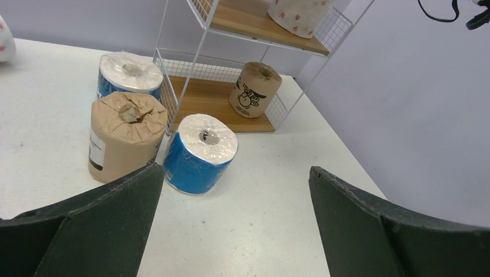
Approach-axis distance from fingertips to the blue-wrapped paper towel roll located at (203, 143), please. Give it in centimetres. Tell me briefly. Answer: Roughly 17 centimeters.
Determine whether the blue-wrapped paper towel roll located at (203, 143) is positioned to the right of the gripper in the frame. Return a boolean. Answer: False
